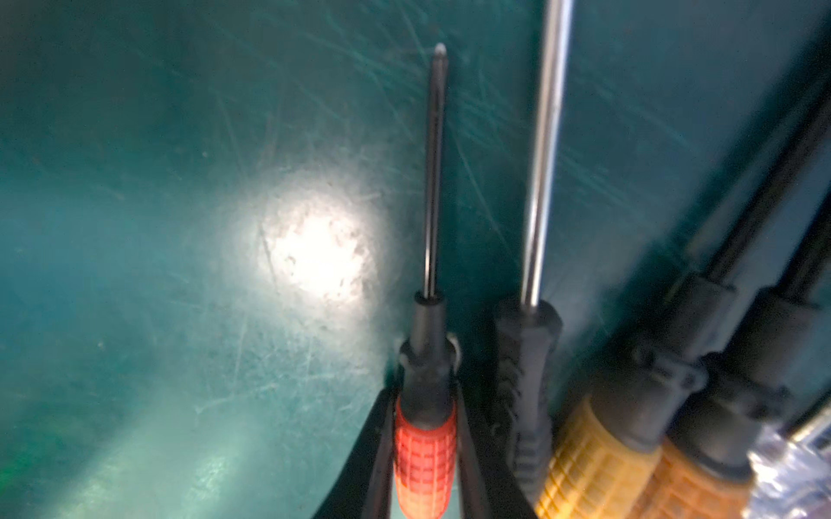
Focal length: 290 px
Give the distance from the end effector fingertips to the orange handle located at (425, 449). Answer in centimetres. Leave out the unit.
Answer: 1.7
